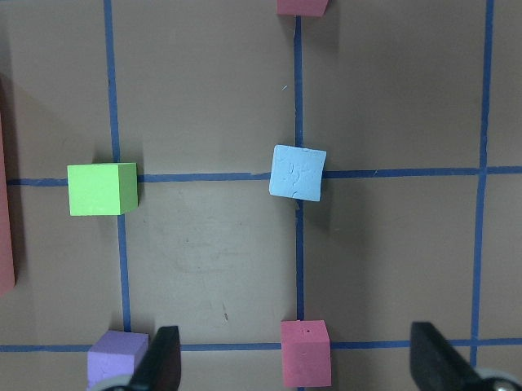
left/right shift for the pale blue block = 24 millimeters right.
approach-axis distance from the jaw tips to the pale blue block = 288 millimeters.
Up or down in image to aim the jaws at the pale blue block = Up.
